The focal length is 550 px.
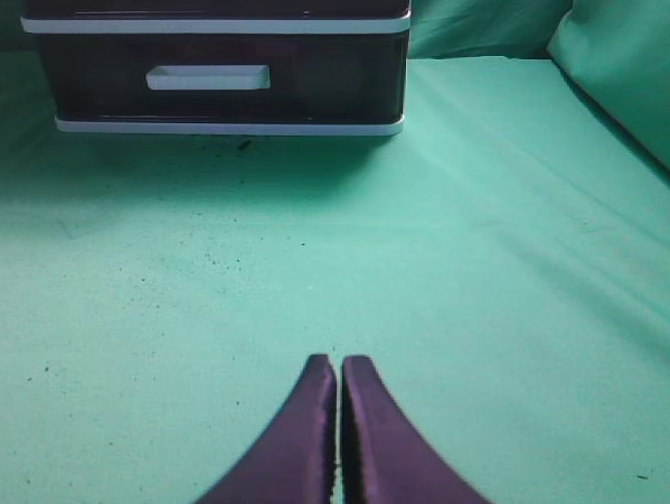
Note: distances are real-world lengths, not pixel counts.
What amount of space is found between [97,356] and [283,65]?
0.272 meters

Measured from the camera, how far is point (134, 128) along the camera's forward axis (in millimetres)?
486

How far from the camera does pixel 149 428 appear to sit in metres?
0.252

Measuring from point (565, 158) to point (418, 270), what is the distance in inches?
7.00

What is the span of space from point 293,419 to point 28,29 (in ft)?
1.521

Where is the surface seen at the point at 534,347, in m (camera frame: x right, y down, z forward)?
(0.099, 0.047, 0.275)

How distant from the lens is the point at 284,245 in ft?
1.148

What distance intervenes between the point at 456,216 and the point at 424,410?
15.3 centimetres

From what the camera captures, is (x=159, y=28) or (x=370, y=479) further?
(x=159, y=28)

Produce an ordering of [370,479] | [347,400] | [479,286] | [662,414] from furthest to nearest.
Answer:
[479,286] → [662,414] → [347,400] → [370,479]

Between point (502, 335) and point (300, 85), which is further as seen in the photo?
point (300, 85)

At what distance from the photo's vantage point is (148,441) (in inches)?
9.72

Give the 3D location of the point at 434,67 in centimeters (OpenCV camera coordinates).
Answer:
(10.5, -19.5, 57.3)

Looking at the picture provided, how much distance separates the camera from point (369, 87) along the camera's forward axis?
444 mm

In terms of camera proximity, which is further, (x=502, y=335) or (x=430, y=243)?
(x=430, y=243)

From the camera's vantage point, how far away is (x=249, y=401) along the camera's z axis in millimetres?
260

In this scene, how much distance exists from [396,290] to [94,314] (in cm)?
16.9

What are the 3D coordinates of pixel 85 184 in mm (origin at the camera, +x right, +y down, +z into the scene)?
(-191, -52, 424)

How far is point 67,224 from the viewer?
382mm

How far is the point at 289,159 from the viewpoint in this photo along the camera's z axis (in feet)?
1.436

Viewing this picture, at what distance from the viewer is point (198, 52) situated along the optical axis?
1.471 ft

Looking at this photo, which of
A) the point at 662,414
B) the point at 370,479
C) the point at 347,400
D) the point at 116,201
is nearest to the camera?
the point at 370,479

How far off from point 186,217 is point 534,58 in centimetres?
43.7
